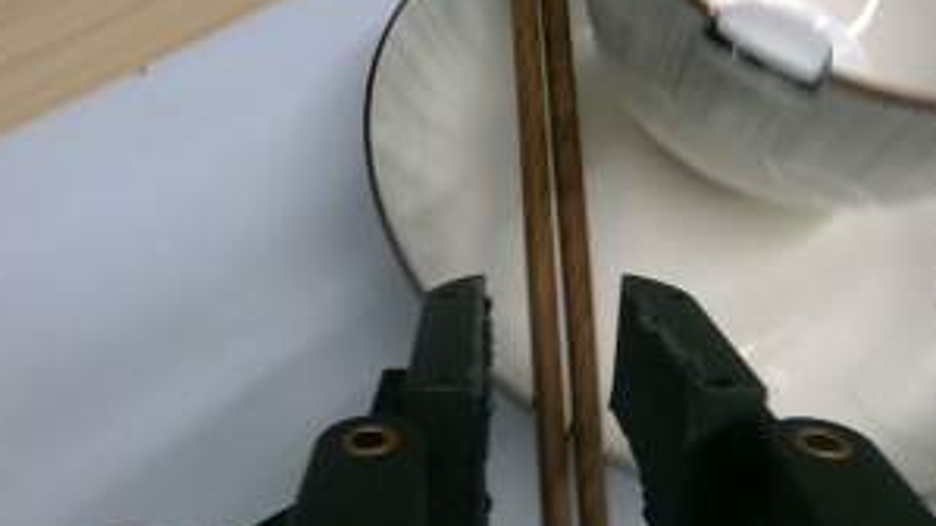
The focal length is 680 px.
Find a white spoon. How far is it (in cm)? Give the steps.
Position in the image: (771, 42)
Edge pixels: (724, 12), (827, 64)
Size in the image = √((827 − 724)² + (64 − 12)²) = 115 px
Real size ≈ 1.5 cm
Depth = focal length × real size / size in the image = 680 × 1.5 / 115 = 8.9 cm
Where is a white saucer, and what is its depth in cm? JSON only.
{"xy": [458, 151], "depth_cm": 17.8}
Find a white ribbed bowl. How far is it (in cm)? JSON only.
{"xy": [912, 10], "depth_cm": 17.1}
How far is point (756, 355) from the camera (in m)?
0.169
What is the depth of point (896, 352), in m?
0.167
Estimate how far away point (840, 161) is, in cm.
12.9
